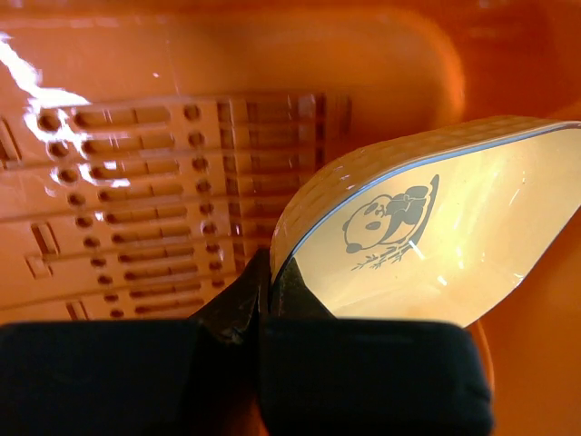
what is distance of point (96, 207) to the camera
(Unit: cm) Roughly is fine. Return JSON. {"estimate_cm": 22}
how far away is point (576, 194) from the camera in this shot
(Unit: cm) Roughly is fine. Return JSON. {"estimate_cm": 16}
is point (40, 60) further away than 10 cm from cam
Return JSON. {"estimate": true}
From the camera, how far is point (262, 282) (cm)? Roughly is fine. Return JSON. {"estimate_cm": 11}
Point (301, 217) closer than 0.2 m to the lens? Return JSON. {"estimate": true}
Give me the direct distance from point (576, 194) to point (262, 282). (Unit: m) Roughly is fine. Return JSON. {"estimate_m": 0.15}
